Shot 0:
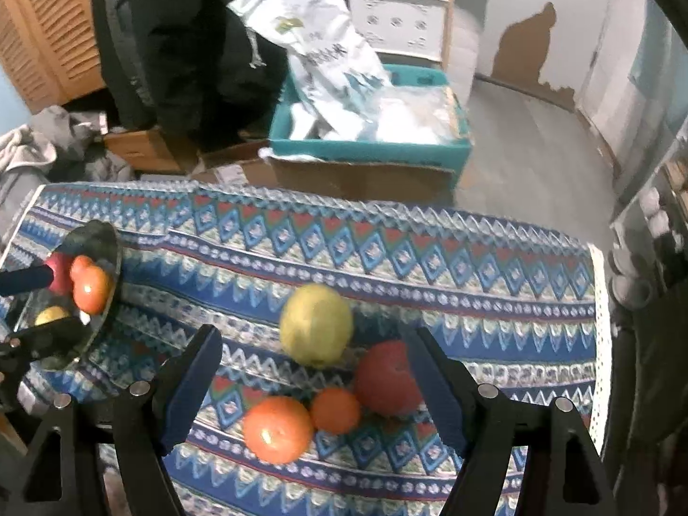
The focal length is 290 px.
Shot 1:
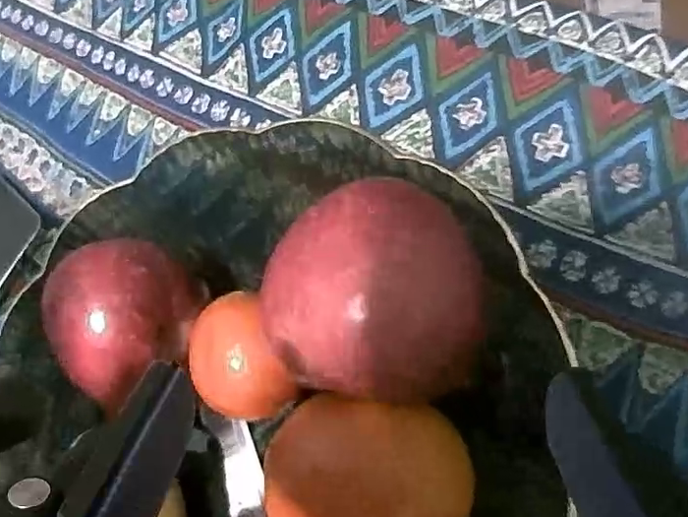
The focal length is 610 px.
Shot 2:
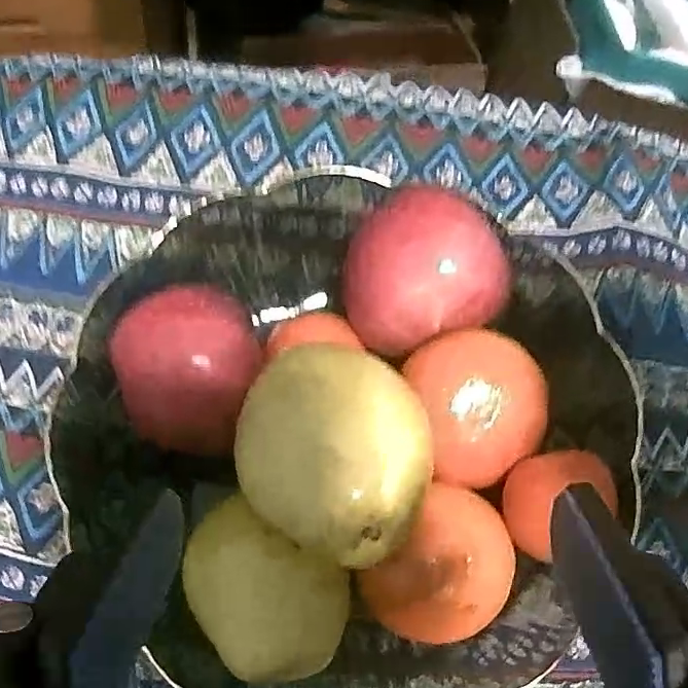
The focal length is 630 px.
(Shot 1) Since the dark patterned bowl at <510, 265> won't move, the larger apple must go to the right in the image to meet it.
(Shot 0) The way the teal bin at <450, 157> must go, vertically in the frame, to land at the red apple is down.
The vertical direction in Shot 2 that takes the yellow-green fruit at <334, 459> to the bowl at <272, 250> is up.
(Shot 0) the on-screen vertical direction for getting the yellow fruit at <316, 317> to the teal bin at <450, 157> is up
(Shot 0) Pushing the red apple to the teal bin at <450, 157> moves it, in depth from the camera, farther
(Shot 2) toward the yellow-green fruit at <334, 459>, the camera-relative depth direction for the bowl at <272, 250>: closer
